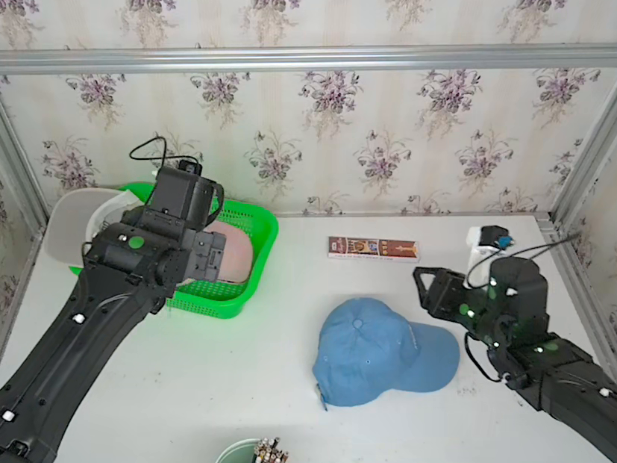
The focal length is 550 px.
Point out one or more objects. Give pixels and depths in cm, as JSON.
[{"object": "coloured pencils bundle", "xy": [270, 457], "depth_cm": 69.9}]
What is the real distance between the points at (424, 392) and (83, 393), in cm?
64.4
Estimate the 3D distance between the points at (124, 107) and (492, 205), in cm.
83.8
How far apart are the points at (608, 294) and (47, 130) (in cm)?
118.8
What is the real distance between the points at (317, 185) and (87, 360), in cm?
81.0
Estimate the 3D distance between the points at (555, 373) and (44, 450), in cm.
51.0
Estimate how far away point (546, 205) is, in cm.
126.4
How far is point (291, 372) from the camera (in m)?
0.977
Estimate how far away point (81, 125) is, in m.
1.089
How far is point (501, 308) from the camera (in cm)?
65.7
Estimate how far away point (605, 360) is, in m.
1.021
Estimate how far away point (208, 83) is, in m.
1.034
